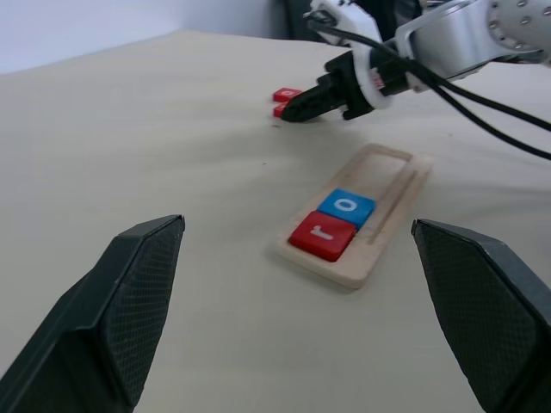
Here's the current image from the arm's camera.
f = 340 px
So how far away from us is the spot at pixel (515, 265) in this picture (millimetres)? 68 mm.
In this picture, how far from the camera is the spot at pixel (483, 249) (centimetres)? Depth: 7.2 cm.
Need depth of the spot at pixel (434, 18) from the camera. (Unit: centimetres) It's 25.4 cm away.
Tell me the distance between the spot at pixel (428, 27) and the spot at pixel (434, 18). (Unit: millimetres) 7 mm or so.
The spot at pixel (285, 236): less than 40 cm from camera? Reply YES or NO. YES
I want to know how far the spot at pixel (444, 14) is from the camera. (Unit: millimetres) Somewhere near 248 mm.
